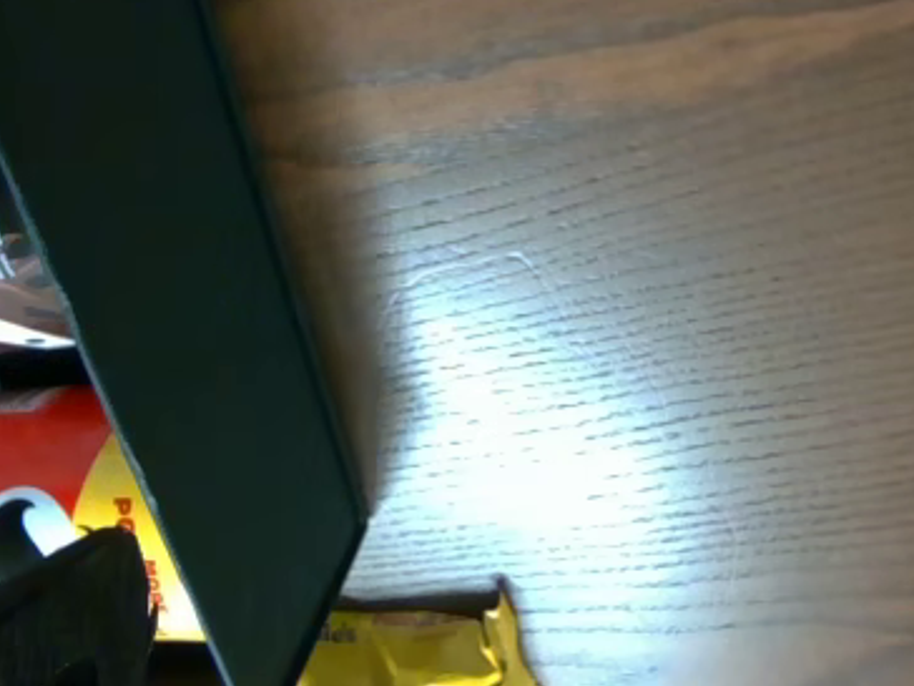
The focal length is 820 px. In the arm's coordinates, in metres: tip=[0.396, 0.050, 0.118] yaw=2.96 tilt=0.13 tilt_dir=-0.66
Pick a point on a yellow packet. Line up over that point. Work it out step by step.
Yellow packet: at (418, 674)
Spot straight below the gripper: (587, 245)
Error right in the image ≈ -0.049 m
Error up in the image ≈ -0.138 m
Image right, in the arm's axes = (cos(yaw), sin(yaw)) = (cos(2.96), sin(2.96)) = (-0.984, 0.181)
Image up, in the arm's axes = (-sin(yaw), cos(yaw)) = (-0.181, -0.984)
Move = error right × image right + error up × image up = -0.049 × (-0.984, 0.181) + (-0.138) × (-0.181, -0.984) = (0.073, 0.127) m
Goal = tip + move = (0.396, 0.050) + (0.073, 0.127) = (0.469, 0.177) m
Length of the move = √(0.073² + 0.127²) = 0.146 m
Lined up before the move (within 0.02 m)? 0.146 ≥ 0.02, so no
